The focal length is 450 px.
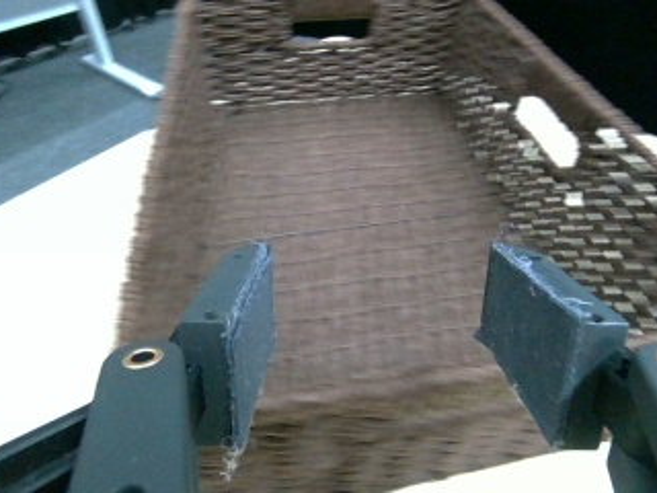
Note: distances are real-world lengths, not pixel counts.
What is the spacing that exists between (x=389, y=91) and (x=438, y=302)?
0.889 ft

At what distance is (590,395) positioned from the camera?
7.0cm

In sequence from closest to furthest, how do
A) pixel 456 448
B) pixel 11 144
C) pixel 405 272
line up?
pixel 456 448, pixel 405 272, pixel 11 144

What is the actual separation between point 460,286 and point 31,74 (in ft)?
7.140

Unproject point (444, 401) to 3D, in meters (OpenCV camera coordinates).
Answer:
(0.042, 0.056, 0.158)

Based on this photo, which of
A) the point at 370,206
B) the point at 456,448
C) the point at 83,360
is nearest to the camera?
the point at 456,448

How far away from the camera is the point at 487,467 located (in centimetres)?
22.8

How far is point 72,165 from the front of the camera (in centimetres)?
144.7

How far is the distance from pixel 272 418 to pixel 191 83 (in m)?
0.281

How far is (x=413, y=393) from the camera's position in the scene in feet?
0.493

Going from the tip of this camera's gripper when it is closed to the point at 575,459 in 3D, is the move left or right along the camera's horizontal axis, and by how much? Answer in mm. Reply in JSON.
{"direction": "right", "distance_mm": 123}

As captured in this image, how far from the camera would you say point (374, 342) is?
0.922 ft

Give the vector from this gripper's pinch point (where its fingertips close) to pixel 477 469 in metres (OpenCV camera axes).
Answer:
(0.065, 0.108, 0.115)

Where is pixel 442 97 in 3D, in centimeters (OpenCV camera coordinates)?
(12.4, -16.1, 47.9)

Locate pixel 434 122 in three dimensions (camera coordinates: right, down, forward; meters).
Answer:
(0.109, -0.127, 0.454)

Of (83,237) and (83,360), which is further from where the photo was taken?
(83,237)

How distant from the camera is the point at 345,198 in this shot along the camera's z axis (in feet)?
1.258

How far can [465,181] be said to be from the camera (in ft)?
1.286

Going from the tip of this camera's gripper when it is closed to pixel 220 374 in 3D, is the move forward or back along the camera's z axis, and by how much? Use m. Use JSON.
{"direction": "back", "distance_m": 0.042}

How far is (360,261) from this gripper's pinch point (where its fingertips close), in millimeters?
218

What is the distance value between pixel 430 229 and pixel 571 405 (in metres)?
0.290

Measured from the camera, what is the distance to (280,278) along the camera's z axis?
315 millimetres

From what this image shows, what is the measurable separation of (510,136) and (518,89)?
0.037 m

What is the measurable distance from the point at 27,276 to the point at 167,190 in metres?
0.158

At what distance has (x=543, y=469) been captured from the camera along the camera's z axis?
23.5cm

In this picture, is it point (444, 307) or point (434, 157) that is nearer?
point (444, 307)

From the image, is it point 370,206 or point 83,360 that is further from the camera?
point 370,206
